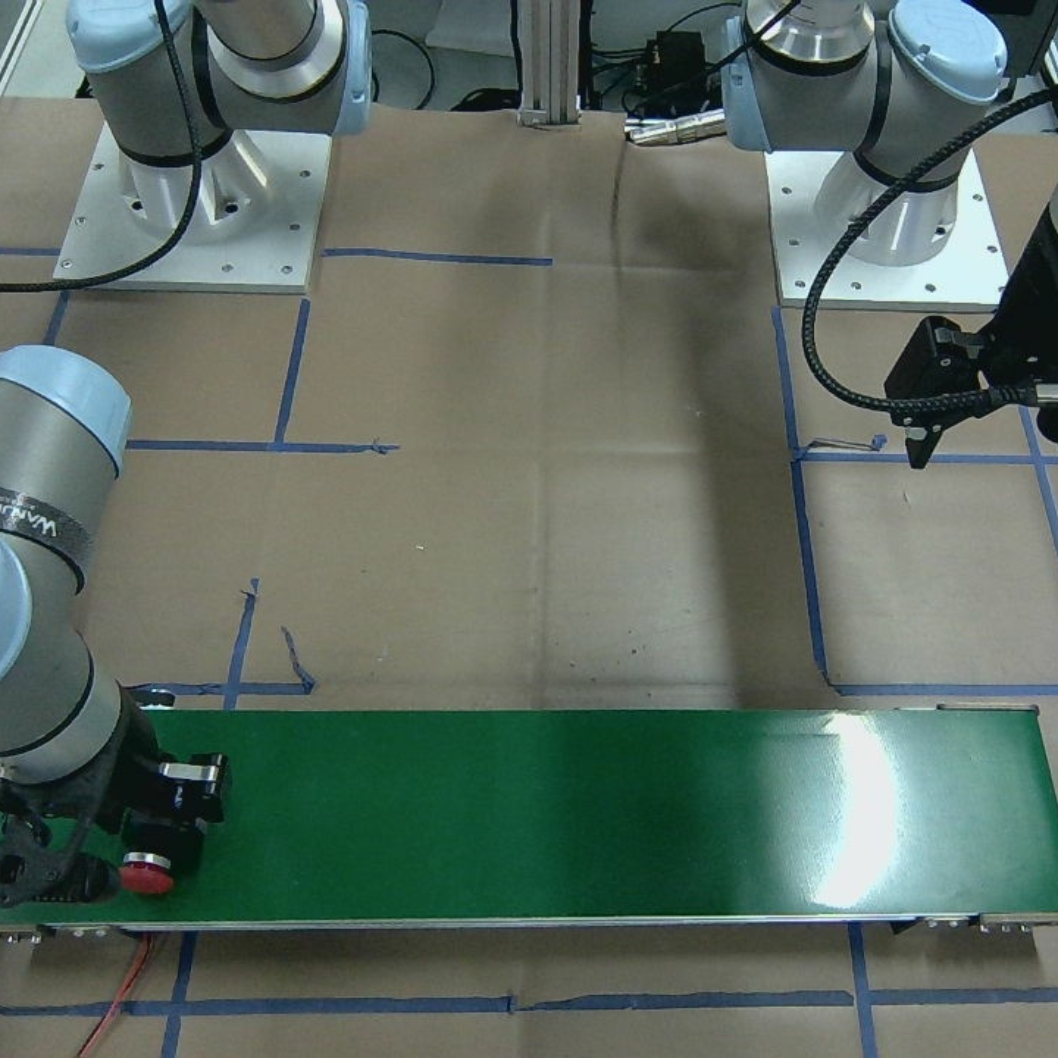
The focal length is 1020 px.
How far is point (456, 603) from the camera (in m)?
0.891
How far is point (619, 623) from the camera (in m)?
0.893
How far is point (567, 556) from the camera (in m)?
0.917
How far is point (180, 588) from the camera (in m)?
0.890
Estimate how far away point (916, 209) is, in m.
1.050
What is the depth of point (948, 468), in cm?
98.7
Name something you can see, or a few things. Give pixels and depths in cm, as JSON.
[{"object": "aluminium frame post", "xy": [551, 30], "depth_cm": 109.0}, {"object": "red black conveyor wire", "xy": [144, 942], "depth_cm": 73.3}]
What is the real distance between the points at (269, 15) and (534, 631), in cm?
52.8
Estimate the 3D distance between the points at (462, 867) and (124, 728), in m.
0.252
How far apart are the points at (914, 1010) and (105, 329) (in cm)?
95.7
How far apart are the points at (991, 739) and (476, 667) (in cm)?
41.3
